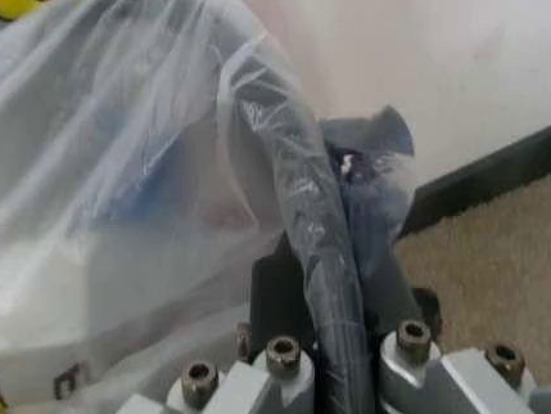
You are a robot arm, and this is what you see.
point <457, 77> depth (from camera) (millimeters):
413
Euclidean point <430, 111>–point <423, 172> (millimeters):
58
3D distance between point <502, 160> and point <496, 109> (millimeters):
50
Euclidean distance point <457, 77> to point <537, 81> (millimeters):
88
distance from camera to point <502, 160> (millimeters):
464
